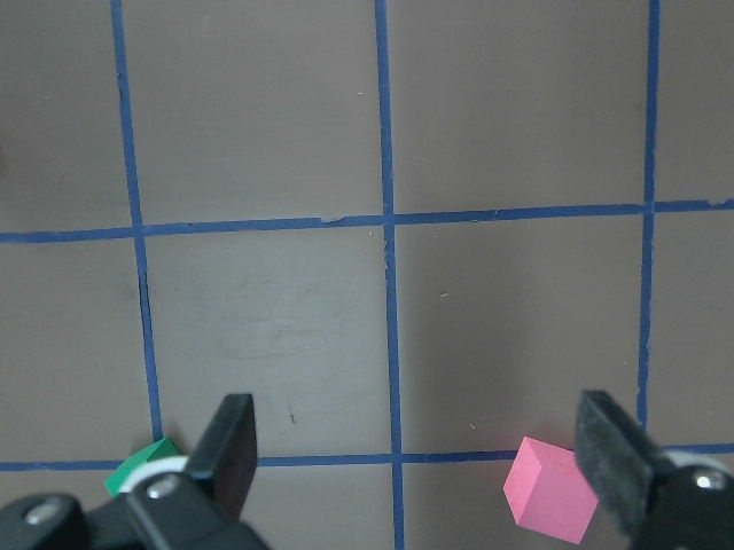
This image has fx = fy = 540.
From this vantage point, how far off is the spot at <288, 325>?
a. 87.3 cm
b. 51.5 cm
b
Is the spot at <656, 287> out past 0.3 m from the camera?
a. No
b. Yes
b
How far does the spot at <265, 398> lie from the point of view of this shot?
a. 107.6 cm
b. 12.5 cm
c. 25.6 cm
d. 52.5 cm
d
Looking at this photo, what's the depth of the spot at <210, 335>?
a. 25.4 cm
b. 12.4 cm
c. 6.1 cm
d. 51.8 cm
d
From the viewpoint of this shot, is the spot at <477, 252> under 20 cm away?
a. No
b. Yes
a
